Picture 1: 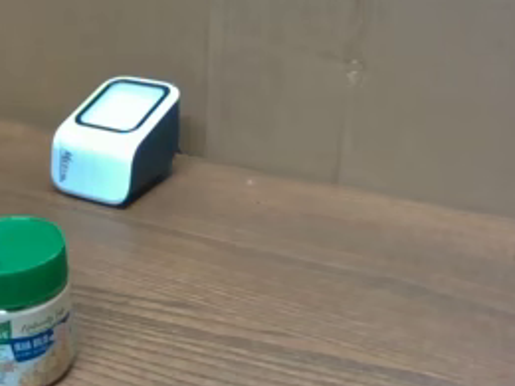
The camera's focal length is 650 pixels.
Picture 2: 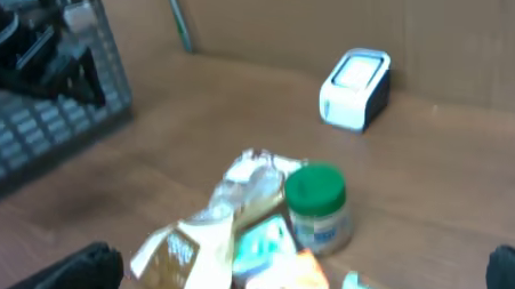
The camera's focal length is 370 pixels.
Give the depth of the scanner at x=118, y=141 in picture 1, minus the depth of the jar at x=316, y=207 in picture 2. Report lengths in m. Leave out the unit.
0.206
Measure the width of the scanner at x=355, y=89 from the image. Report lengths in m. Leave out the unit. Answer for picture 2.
0.113
